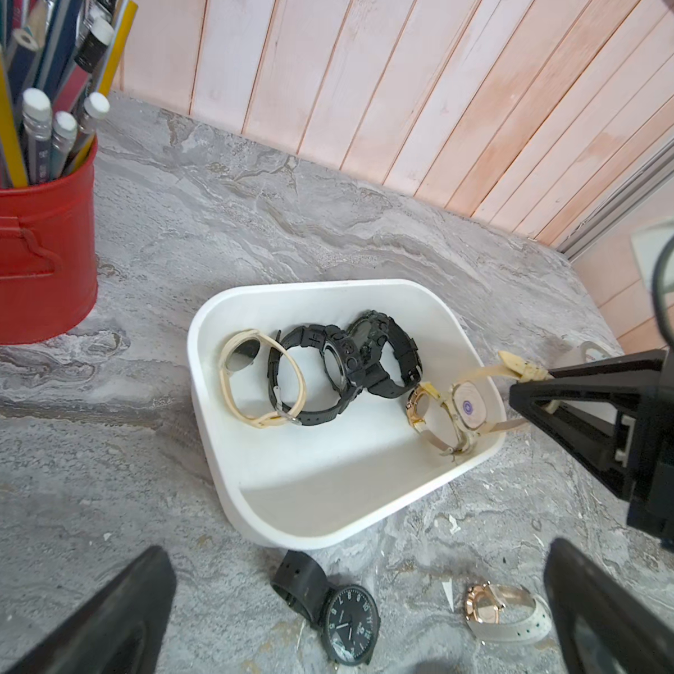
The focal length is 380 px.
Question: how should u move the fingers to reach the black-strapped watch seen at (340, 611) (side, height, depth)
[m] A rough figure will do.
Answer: 0.01 m to the left / 0.16 m down / 0.08 m forward

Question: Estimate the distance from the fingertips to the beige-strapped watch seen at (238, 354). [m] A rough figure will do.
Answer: 0.21 m

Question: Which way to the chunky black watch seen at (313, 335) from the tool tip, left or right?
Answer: Left

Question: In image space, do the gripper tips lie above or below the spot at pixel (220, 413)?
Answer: Below

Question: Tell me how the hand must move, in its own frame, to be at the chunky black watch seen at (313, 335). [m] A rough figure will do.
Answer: 0.04 m to the left / 0.04 m down / 0.21 m forward

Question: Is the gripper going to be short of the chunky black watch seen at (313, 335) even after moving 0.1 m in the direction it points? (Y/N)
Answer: Y

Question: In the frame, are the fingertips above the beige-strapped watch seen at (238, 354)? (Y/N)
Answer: N

